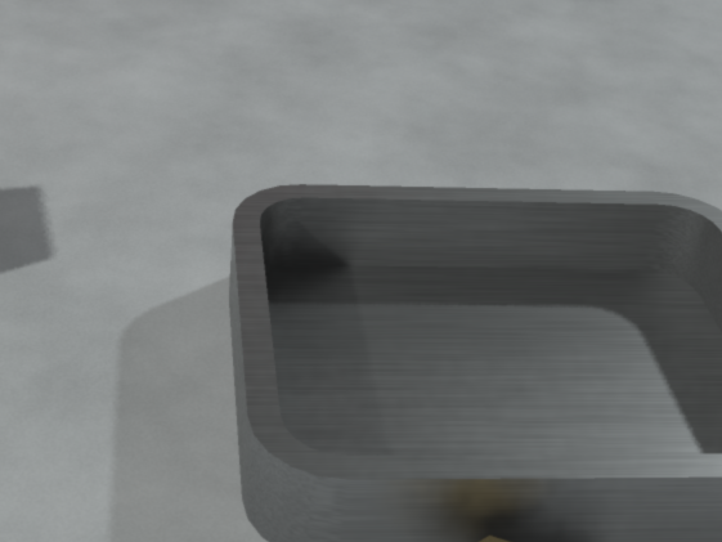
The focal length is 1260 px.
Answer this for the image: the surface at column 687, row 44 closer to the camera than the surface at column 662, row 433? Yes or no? no
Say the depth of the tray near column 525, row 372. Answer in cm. 36.4 cm
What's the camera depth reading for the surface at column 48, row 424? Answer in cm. 33.0 cm
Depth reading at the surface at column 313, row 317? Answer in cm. 37.5 cm
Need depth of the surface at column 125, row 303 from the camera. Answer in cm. 37.7 cm
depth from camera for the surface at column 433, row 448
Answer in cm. 33.3 cm
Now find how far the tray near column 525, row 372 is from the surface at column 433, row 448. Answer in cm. 4.5 cm
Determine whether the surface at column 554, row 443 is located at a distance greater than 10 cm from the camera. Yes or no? yes
